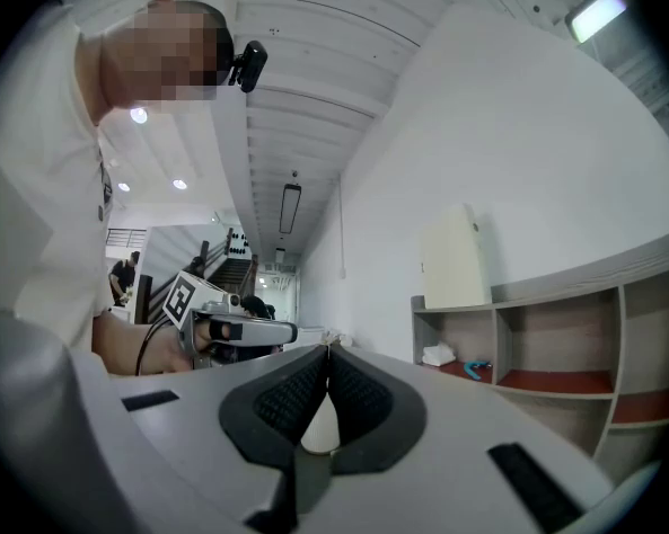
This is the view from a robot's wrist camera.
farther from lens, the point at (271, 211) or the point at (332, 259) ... The point at (271, 211).
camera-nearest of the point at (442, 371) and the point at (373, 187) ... The point at (442, 371).
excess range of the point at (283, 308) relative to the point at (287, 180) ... 8.0 ft.
